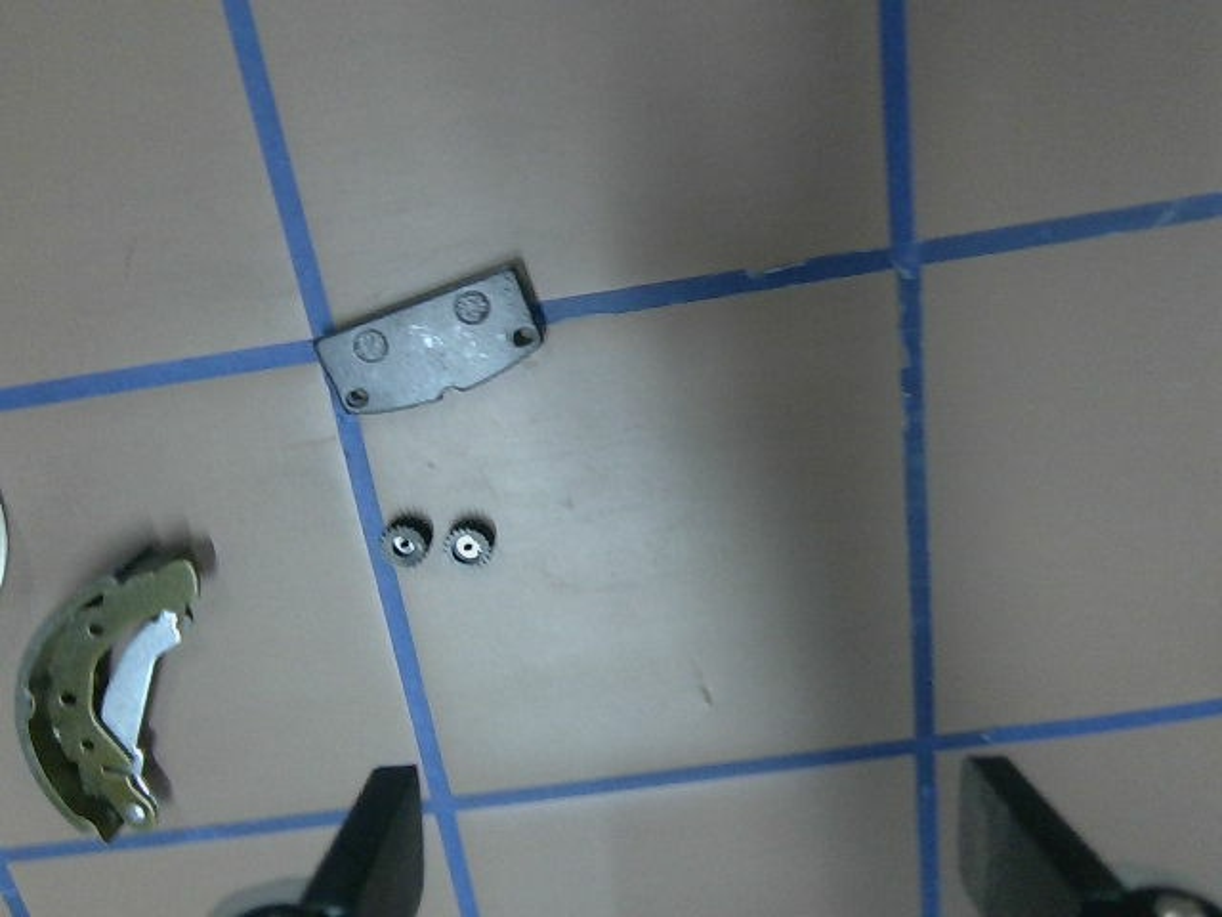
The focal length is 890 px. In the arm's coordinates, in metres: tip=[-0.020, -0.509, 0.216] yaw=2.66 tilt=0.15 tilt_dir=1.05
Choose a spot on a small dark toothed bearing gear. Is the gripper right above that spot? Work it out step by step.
Small dark toothed bearing gear: at (409, 535)
Going straight down, the gripper lands at: (650, 451)
Error right in the image ≈ -0.106 m
Error up in the image ≈ -0.034 m
Image right, in the arm's axes = (cos(yaw), sin(yaw)) = (cos(2.66), sin(2.66)) = (-0.886, 0.463)
Image up, in the arm's axes = (-sin(yaw), cos(yaw)) = (-0.463, -0.886)
Move = error right × image right + error up × image up = -0.106 × (-0.886, 0.463) + (-0.034) × (-0.463, -0.886) = (0.110, -0.019) m
New position = tip + move = (-0.020, -0.509) + (0.110, -0.019) = (0.090, -0.528) m
Distance to move = √(0.110² + (-0.019)²) = 0.112 m
Lined up (within 0.02 m)? 0.112 ≥ 0.02, so no
